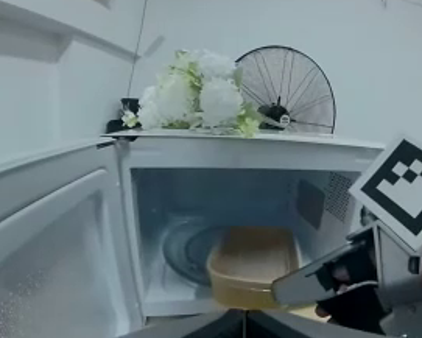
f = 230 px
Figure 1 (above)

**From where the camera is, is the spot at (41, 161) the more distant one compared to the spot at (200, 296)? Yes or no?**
No.

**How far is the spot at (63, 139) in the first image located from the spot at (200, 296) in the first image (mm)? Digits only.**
1232

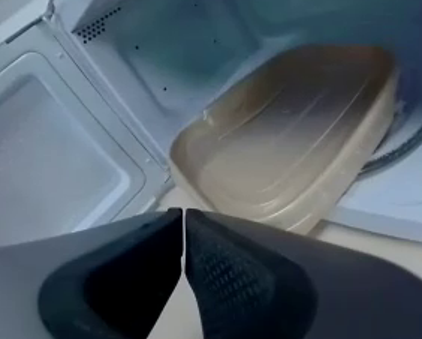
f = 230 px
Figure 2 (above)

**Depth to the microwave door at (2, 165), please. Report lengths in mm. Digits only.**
177

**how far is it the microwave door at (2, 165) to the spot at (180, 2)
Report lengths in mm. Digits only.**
294

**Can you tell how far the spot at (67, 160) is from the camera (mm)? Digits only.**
220

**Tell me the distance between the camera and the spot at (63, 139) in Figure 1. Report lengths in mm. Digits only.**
1188

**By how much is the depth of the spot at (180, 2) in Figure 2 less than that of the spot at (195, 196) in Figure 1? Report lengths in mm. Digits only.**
298

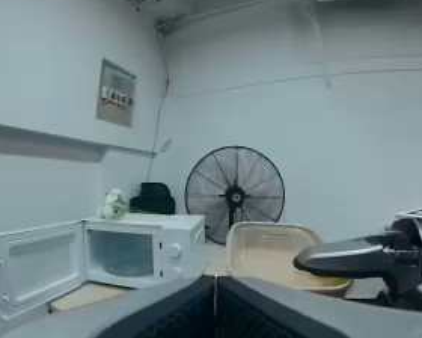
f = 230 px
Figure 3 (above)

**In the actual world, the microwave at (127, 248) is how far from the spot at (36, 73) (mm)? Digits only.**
1299

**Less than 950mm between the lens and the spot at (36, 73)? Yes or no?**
No.

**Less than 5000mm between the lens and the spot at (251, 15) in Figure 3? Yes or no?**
Yes.

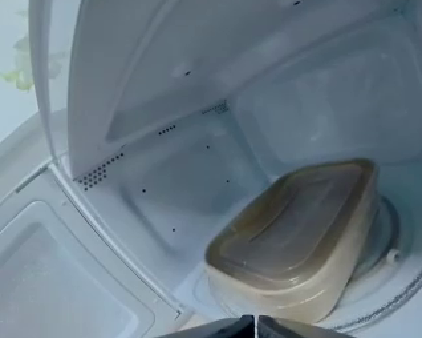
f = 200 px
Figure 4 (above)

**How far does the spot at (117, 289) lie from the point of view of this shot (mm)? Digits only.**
202

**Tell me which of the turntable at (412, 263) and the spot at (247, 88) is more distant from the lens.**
spot at (247, 88)

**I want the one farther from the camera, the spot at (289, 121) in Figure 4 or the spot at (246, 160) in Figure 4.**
spot at (246, 160) in Figure 4

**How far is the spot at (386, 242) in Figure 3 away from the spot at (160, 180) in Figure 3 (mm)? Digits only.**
2463

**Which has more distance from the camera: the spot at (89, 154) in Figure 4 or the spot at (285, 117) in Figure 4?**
spot at (285, 117) in Figure 4

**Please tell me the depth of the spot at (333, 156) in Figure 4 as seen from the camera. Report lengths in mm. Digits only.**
271

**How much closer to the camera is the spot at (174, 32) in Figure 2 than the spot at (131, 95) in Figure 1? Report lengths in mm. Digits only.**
1509

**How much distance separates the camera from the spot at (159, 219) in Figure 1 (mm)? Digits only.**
492

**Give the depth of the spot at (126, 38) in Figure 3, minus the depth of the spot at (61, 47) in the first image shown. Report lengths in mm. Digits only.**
902

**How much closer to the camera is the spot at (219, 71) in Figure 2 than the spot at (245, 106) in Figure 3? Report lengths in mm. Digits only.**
1915

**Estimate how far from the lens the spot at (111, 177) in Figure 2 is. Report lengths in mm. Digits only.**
258

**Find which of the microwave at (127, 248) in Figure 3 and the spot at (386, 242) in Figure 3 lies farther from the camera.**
microwave at (127, 248) in Figure 3

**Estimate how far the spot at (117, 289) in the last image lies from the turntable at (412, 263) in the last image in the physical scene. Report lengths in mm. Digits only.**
289

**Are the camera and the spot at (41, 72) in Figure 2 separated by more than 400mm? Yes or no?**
No.

